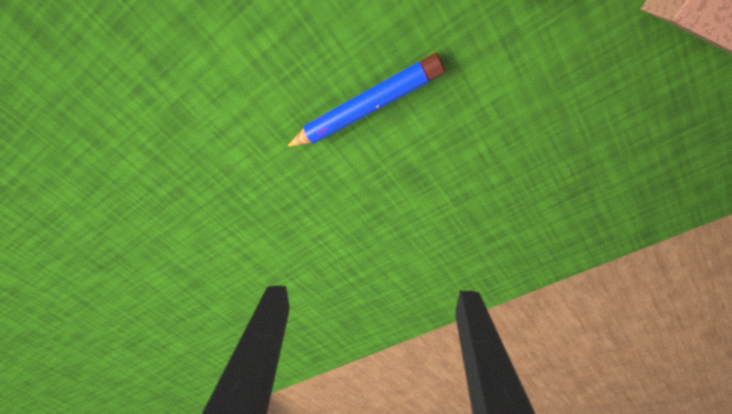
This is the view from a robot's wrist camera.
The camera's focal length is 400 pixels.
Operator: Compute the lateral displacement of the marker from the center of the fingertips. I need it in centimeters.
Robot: left 0.3 cm
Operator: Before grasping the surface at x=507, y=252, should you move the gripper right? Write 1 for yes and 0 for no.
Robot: 1
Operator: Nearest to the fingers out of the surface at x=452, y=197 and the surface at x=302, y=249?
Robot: the surface at x=452, y=197
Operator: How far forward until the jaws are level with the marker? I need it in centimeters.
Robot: about 15.3 cm
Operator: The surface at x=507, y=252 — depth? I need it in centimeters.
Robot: about 34.8 cm
